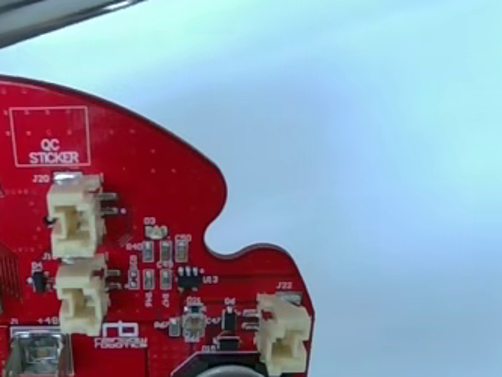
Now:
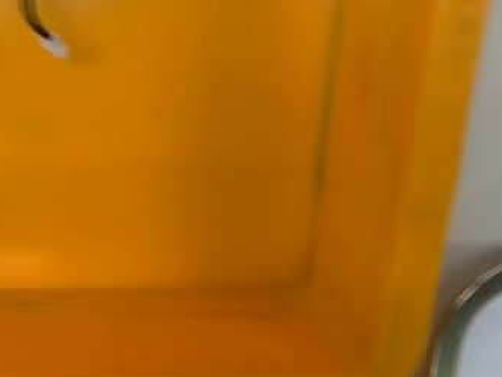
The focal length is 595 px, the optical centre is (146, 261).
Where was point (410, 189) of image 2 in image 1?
out of view
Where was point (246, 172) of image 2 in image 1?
out of view
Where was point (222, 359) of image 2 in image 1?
out of view
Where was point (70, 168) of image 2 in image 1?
out of view
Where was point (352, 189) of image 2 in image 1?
out of view
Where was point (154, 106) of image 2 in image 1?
out of view
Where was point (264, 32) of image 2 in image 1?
out of view
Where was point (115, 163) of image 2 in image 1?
out of view
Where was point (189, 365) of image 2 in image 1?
out of view
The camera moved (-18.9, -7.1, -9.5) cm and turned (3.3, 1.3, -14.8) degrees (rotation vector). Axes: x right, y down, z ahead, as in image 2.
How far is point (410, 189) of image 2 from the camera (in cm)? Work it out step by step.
Same point in image 1: out of view, so can't triangulate
Depth ~ 18.1 cm
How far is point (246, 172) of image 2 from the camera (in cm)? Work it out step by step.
Same point in image 1: out of view, so can't triangulate
Depth ~ 24.3 cm
